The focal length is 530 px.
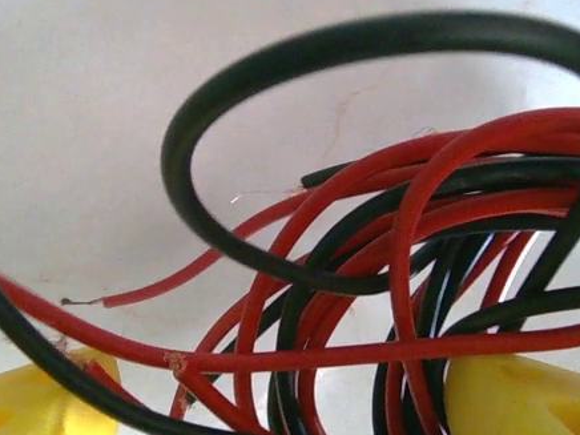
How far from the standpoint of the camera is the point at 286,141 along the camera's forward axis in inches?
7.40

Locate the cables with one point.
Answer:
[378,260]

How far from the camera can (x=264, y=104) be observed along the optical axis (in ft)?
0.604

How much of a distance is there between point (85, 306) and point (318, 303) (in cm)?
8.7

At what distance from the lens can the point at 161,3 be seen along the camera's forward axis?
168 mm

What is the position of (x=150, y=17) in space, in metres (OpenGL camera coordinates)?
(-0.046, 0.066, -0.166)

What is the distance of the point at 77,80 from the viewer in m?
0.155

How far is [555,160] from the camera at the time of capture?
79 mm

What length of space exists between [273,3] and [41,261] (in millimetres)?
119

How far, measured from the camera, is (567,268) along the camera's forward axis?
10.16 inches

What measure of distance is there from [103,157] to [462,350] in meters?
0.118

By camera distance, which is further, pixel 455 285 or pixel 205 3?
pixel 205 3

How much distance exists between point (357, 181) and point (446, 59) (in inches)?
6.43

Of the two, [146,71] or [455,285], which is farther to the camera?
[146,71]

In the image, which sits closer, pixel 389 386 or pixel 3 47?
pixel 389 386

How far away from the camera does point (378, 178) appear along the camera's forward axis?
90 millimetres

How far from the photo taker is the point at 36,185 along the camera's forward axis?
149mm

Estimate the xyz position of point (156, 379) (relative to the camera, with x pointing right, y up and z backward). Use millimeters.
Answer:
(-41, -50, -163)
